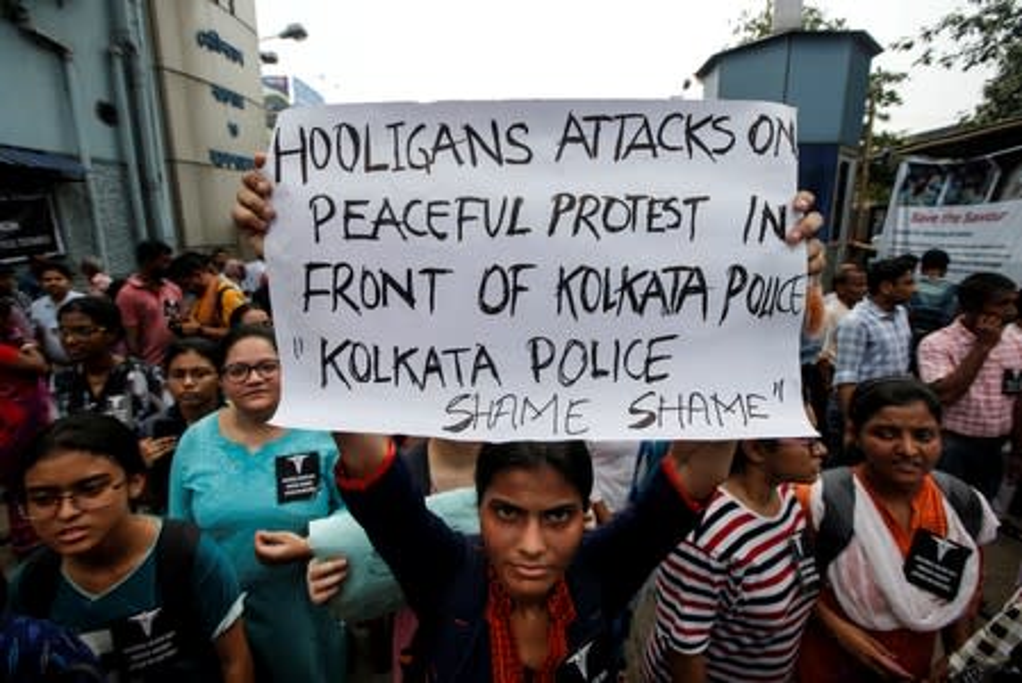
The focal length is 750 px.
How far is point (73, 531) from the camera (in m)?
1.23
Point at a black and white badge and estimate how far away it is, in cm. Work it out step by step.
Pixel: (936, 563)
Opposite edges: (916, 533), (957, 593)
Apparent size = √((957 - 916)² + (593 - 533)²) = 73 px
Actual size ≈ 13.4 cm
Depth = focal length · actual size / apparent size = 750 · 13.4 / 73 = 137.7 cm
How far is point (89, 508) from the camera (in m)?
1.24
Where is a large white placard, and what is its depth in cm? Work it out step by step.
Pixel: (540, 269)
Opposite edges: (272, 260), (804, 278)
Apparent size = √((804 - 272)² + (278 - 260)²) = 532 px
Actual size ≈ 74.8 cm
Depth = focal length · actual size / apparent size = 750 · 74.8 / 532 = 105.5 cm
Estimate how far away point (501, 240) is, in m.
1.05
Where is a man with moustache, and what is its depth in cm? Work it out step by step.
Pixel: (149, 303)
Opposite edges: (149, 363), (153, 240)
Apparent size = √((153 - 149)² + (363 - 240)²) = 123 px
Actual size ≈ 56.1 cm
Depth = focal length · actual size / apparent size = 750 · 56.1 / 123 = 342.1 cm
